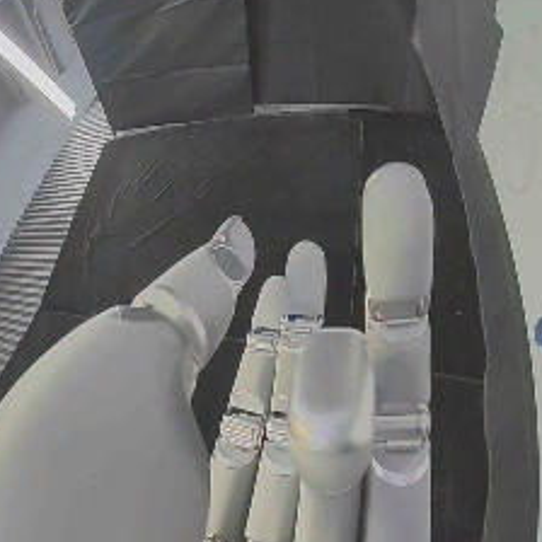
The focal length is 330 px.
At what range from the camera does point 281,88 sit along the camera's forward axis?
1207mm

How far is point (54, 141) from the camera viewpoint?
5.380ft

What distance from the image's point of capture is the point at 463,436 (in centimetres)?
67.7

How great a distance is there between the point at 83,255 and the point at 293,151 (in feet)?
2.514

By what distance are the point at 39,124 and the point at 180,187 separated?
4.458 feet

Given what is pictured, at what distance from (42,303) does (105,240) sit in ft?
0.937

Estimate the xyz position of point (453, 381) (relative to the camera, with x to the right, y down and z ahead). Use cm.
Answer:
(45.4, 18.8, 74.4)

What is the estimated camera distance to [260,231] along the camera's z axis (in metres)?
0.944

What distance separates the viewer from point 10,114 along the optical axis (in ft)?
5.163

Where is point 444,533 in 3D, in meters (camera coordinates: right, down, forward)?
(0.400, 0.412, 0.579)

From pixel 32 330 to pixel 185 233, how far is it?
0.581 meters

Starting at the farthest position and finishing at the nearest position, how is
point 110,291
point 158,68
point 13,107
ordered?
point 13,107 → point 158,68 → point 110,291

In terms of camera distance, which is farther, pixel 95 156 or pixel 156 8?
pixel 95 156

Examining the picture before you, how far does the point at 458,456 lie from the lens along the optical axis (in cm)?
65.8

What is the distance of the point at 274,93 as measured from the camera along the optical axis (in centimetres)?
121.8

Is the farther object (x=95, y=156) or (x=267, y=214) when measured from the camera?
(x=95, y=156)

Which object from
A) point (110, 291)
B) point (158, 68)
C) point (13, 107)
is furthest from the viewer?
point (13, 107)

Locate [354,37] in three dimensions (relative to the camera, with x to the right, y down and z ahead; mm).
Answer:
(308, -635, 1063)

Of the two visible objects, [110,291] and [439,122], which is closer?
[110,291]

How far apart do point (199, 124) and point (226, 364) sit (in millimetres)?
833

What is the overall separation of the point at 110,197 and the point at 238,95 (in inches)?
22.22

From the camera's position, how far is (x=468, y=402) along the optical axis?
0.714 meters

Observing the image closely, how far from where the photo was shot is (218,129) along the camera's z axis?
1222 millimetres
